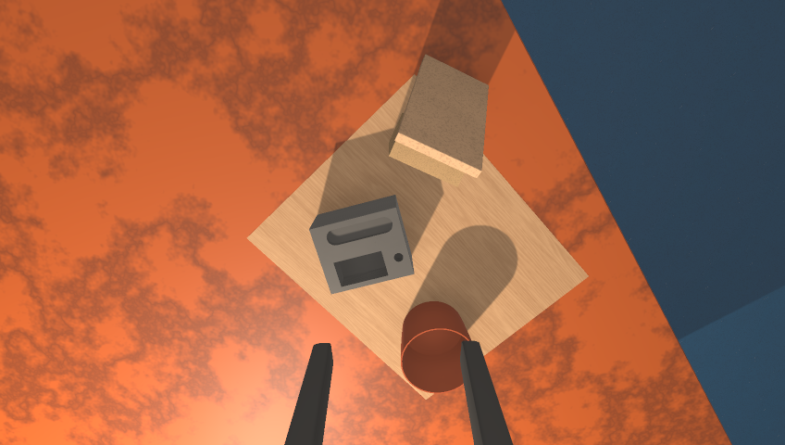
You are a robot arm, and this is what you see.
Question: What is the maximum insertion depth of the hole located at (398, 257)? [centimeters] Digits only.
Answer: 1.4

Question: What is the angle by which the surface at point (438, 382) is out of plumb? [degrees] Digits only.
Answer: 2

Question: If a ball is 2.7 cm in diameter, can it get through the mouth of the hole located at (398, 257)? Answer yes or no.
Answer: no

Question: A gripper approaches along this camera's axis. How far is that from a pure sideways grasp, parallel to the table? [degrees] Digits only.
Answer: 72

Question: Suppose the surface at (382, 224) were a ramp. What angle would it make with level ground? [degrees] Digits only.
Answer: 0

